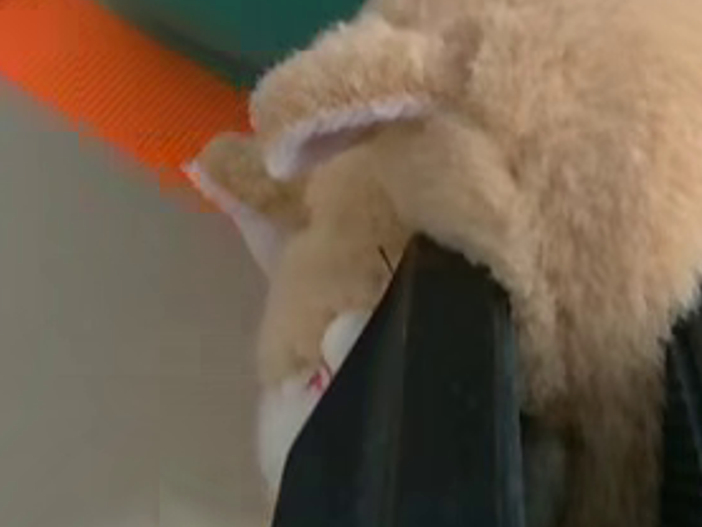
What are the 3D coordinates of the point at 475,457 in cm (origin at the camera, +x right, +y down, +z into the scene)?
(0.8, 1.2, 6.3)

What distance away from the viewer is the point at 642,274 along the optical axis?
0.07m

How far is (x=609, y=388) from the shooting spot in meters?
0.07

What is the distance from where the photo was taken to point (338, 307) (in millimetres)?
88

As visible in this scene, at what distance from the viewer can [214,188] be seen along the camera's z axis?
0.12 m

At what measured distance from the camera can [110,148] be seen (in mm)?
175

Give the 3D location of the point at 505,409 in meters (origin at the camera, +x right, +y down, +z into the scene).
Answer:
(0.010, 0.009, 0.065)

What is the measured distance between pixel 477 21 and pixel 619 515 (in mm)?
39

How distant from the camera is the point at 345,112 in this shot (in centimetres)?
8.2

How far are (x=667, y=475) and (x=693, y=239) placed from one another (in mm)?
17

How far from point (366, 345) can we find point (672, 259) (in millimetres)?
23

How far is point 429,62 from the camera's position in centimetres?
7.8

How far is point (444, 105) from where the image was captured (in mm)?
77

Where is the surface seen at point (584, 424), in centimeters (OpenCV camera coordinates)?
(1.7, 1.1, 7.1)

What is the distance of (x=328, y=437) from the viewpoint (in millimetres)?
68

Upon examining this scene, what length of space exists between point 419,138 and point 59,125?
11.1 cm

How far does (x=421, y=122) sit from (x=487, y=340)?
2.0 cm
